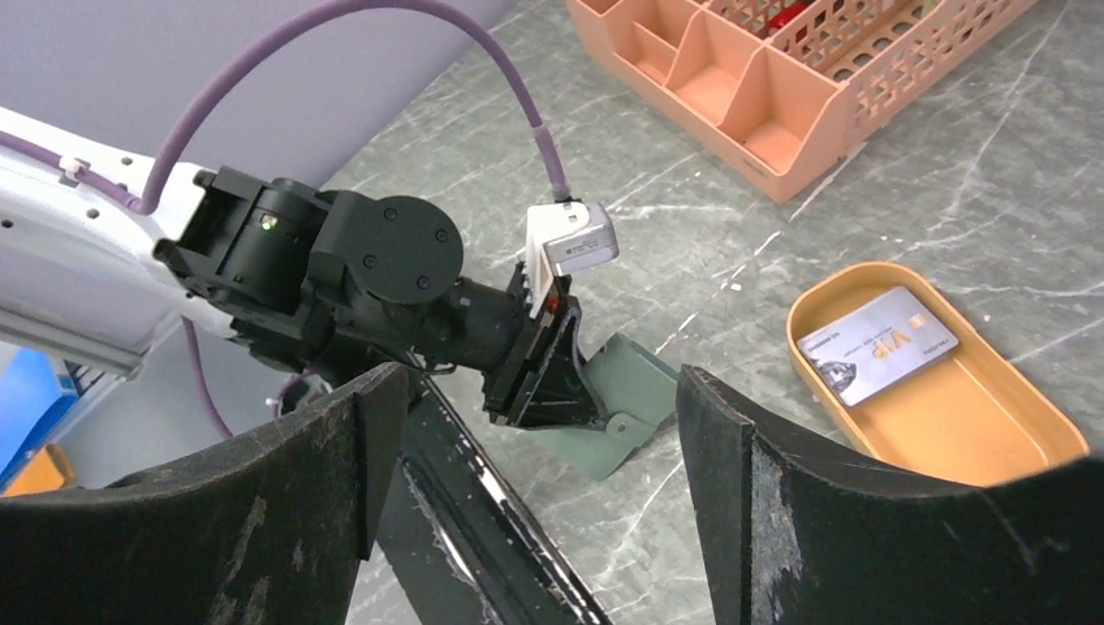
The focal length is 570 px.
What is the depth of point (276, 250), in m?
0.29
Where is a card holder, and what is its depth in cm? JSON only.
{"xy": [626, 392], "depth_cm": 43.2}
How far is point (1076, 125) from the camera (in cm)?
43.8
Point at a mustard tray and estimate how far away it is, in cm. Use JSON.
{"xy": [991, 431], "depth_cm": 37.5}
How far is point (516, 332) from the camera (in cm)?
35.8
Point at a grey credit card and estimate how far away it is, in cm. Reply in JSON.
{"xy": [879, 344], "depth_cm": 39.6}
